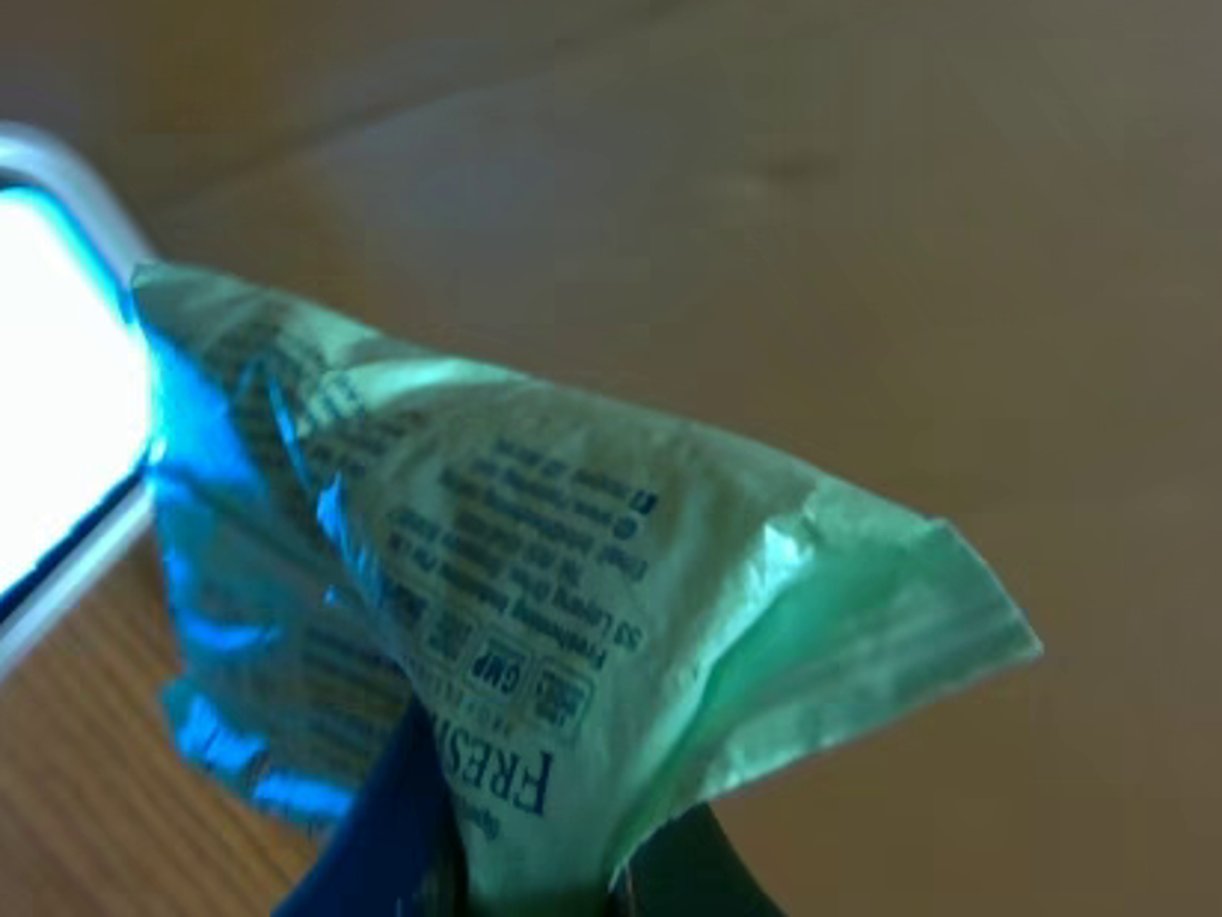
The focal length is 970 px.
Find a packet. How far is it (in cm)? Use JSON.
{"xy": [656, 609], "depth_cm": 7.5}
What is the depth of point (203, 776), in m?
0.305
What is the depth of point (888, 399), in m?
0.248
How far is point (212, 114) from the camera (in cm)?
26.0
